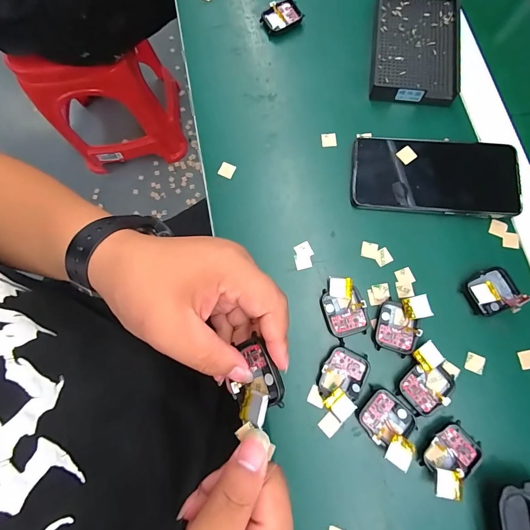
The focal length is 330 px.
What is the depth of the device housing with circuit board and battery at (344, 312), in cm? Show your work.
Opposite edges: (342, 278), (342, 339)
Actual size ≈ 5.8 cm
Apparent size = 339 − 278 = 61 px
Depth = focal length × actual size / apparent size = 330 × 5.8 / 61 = 31.4 cm
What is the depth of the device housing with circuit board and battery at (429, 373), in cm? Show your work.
Opposite edges: (412, 352), (450, 402)
Actual size ≈ 5.5 cm
Apparent size = √((450 − 412)² + (402 − 352)²) = 63 px
Depth = focal length × actual size / apparent size = 330 × 5.5 / 63 = 28.8 cm
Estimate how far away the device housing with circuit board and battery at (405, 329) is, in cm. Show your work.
Opposite edges: (404, 299), (404, 355)
Actual size ≈ 5.2 cm
Apparent size = 355 − 299 = 56 px
Depth = focal length × actual size / apparent size = 330 × 5.2 / 56 = 30.6 cm
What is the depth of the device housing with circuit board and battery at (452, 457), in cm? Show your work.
Opposite edges: (467, 433), (435, 495)
Actual size ≈ 5.8 cm
Apparent size = √((467 − 435)² + (495 − 433)²) = 70 px
Depth = focal length × actual size / apparent size = 330 × 5.8 / 70 = 27.3 cm
